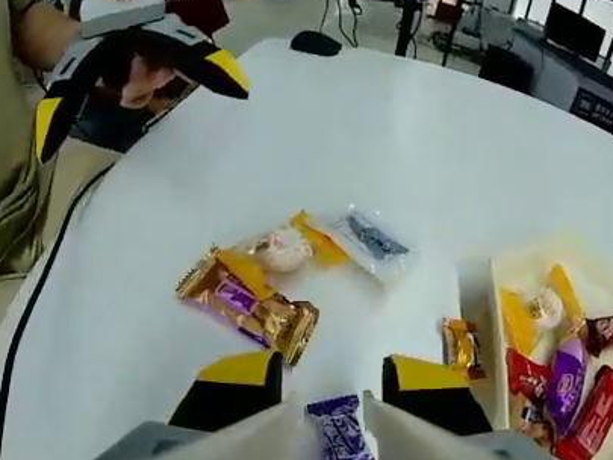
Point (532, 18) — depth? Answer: 333.3 cm
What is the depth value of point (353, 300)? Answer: 19.7 cm
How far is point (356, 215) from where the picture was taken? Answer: 23.6 cm
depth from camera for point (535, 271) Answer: 19.4 cm
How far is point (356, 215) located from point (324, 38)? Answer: 44.1 cm
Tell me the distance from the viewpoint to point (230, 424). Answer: 7.0 cm
